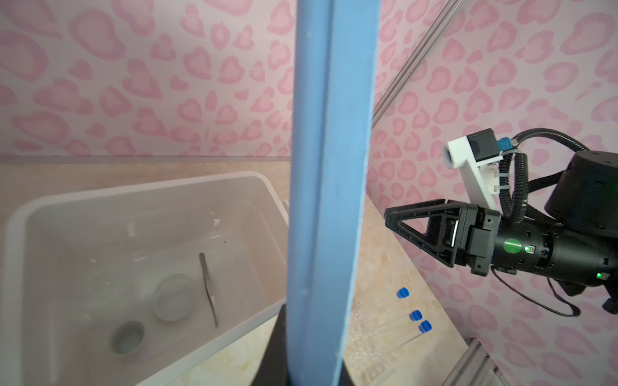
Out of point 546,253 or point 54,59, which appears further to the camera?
point 54,59

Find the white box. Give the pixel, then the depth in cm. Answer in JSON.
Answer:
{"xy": [143, 188], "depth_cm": 31.5}

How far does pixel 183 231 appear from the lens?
16.65 inches

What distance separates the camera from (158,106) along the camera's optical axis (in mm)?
494

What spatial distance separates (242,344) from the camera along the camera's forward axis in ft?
1.310

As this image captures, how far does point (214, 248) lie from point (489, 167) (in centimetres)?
49.0

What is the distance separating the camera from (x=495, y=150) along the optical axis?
23.9 cm

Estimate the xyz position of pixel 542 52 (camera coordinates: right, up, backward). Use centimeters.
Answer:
(56.4, 30.5, -50.4)

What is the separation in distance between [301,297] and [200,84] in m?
0.565

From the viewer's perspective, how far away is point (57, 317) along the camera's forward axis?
0.255 metres

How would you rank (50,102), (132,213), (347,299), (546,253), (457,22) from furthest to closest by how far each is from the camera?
(457,22) > (50,102) > (132,213) > (546,253) > (347,299)

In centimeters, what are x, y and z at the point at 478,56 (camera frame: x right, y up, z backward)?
(48.9, 35.1, -59.6)

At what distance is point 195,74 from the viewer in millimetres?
481

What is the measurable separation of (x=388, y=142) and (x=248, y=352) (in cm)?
76.7

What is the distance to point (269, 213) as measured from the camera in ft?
1.369

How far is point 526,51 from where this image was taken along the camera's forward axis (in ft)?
1.718

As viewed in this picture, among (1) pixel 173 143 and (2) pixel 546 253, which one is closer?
(2) pixel 546 253

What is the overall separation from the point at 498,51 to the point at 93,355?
1.022 m
